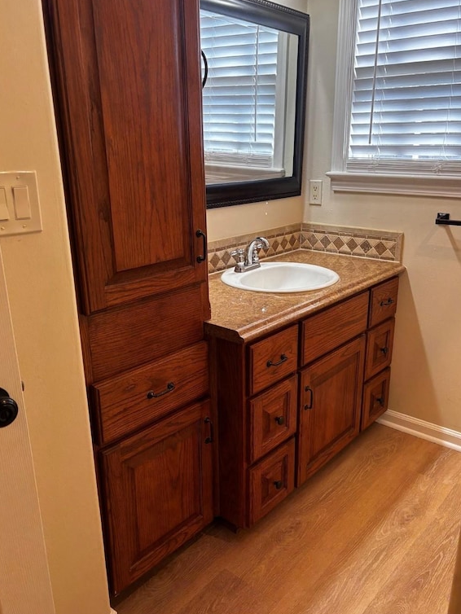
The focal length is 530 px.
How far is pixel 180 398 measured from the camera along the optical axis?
1.60 meters

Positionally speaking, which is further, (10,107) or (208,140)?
(208,140)

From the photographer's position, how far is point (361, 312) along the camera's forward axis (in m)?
2.13

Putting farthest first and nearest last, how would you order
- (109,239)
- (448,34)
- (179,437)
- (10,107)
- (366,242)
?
(366,242), (448,34), (179,437), (109,239), (10,107)

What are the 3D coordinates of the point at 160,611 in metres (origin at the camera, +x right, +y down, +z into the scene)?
(-0.21, 0.93, 1.61)

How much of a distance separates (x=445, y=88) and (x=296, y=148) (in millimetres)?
677

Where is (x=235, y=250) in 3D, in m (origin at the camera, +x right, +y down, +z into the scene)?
(0.02, -0.24, 2.25)

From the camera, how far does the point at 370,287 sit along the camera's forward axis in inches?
84.6

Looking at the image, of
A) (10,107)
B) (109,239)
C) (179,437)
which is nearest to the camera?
(10,107)

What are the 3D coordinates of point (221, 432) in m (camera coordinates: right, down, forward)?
(-0.03, 0.42, 1.75)

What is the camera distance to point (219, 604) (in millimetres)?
1628

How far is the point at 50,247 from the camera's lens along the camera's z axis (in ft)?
3.75

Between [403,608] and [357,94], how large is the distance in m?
2.00

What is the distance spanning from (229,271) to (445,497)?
1.26 metres

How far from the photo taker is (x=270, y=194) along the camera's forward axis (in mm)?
2374

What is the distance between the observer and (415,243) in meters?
2.31

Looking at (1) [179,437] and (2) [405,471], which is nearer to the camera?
(1) [179,437]

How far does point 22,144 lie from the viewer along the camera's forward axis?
41.6 inches

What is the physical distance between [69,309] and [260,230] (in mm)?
1316

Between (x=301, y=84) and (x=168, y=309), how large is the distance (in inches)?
56.7

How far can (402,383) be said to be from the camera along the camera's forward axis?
2524mm

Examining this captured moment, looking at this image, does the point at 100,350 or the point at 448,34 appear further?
the point at 448,34

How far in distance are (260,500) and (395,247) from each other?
1.25 meters
